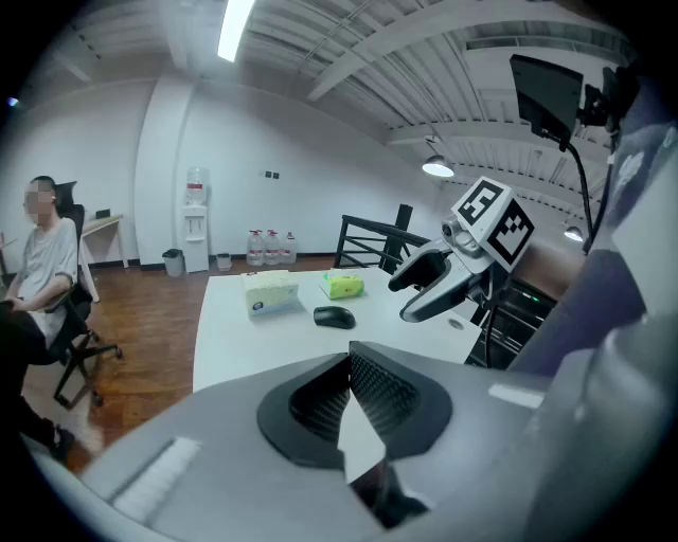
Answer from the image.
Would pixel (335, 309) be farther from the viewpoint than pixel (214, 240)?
no

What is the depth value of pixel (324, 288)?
0.57 m

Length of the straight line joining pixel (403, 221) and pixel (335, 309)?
2.48 m

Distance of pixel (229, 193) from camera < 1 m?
no

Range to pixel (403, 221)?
2.50 m

